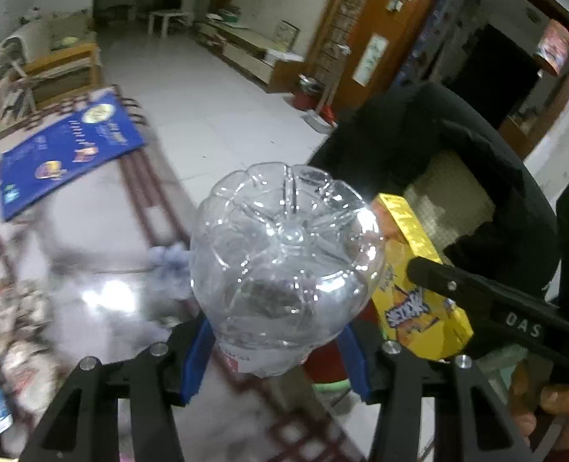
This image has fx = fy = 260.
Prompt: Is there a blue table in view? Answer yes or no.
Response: no

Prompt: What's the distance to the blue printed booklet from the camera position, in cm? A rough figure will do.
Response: I'd say 26 cm.

